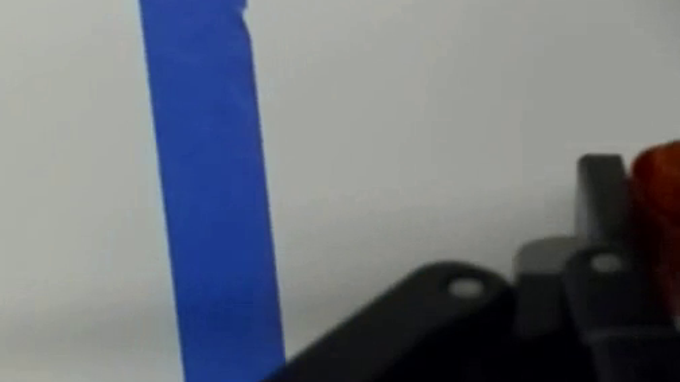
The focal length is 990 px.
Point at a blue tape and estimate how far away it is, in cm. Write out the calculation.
Pixel: (201, 148)
Edge pixels: (143, 25), (242, 13)
Apparent size = sqrt((242 - 143)^2 + (25 - 13)^2) = 100 px
Physical size ≈ 2.2 cm
Depth = focal length * physical size / apparent size = 990 * 2.2 / 100 = 21.8 cm
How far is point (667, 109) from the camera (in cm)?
21.7
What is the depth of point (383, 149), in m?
0.220
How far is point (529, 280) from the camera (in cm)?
13.4
